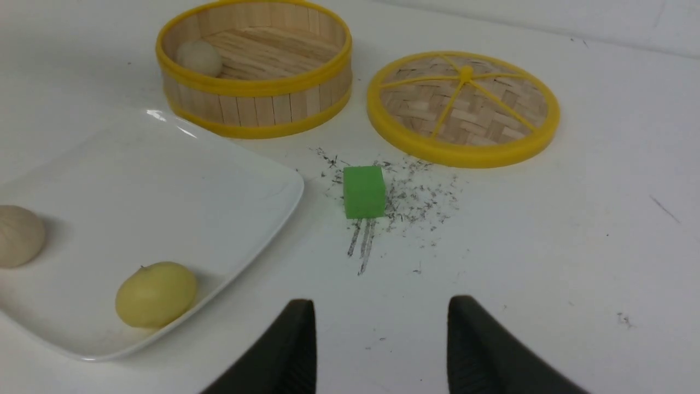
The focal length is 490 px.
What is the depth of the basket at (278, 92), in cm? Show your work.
True span ≈ 20.5 cm
Opposite edges: (161, 69), (351, 69)
Apparent span = 351 - 161 = 190 px
Distance from the camera = focal length × true span / apparent span = 490 × 20.5 / 190 = 52.9 cm
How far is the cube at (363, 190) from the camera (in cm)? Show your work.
True span ≈ 4.7 cm
Opposite edges: (363, 166), (365, 217)
Apparent span = √((365 - 363)² + (217 - 166)²) = 51 px
Distance from the camera = focal length × true span / apparent span = 490 × 4.7 / 51 = 45.2 cm
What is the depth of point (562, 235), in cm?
44.9
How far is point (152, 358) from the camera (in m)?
0.347
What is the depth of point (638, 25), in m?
0.711
